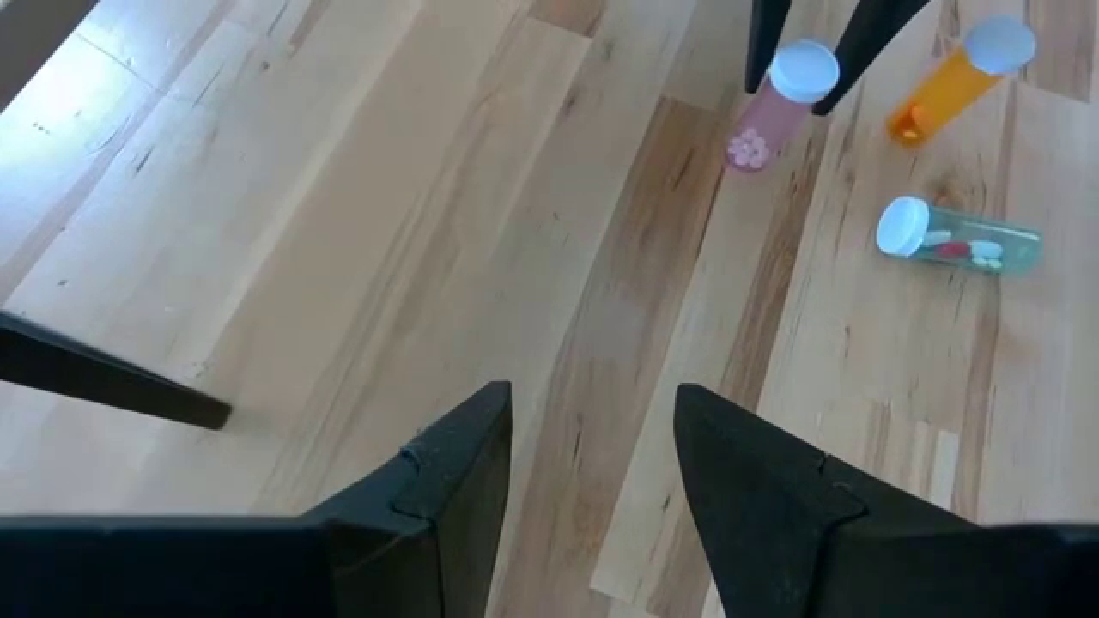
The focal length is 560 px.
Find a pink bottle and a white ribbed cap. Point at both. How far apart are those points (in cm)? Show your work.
Pink bottle: pixel (802, 74), depth ≈ 21.7 cm
White ribbed cap: pixel (1001, 43), depth ≈ 22.4 cm
Offset in the image plane ≈ 8.6 cm
Depth offset = 22.4 - 21.7 = 0.7 cm
Total distance = √(offset in the image plane² + depth offset²) = √(8.6² + 0.7²) = 8.6 cm
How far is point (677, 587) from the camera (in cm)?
21.4
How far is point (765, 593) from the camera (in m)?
0.073
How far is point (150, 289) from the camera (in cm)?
23.6
